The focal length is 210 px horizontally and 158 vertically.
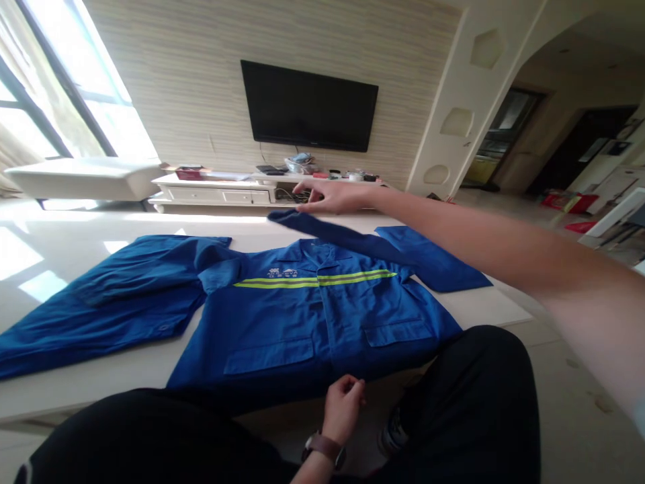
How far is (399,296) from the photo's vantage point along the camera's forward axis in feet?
1.936

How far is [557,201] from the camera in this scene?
3.164 m

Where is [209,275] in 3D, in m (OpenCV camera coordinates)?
(-0.300, 0.123, 0.631)

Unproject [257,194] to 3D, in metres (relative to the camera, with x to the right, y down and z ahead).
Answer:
(-0.542, -0.547, 1.950)

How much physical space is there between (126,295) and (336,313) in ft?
1.673

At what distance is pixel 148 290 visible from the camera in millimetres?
607

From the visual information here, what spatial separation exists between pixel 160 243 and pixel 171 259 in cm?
16.0

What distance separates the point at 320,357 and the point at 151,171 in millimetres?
2226

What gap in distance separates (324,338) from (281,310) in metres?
0.150

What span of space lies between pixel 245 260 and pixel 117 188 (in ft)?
7.191

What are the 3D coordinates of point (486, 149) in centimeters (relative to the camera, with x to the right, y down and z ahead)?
(360.8, -270.7, 407.1)

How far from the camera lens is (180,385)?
412 millimetres

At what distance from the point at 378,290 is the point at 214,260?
1.635 feet

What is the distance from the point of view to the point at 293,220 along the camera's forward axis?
423 millimetres

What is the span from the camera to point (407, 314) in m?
0.524

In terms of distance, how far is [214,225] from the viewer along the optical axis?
2.185 m

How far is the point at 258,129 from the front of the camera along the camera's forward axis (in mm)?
1945

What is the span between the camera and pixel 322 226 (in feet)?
1.376
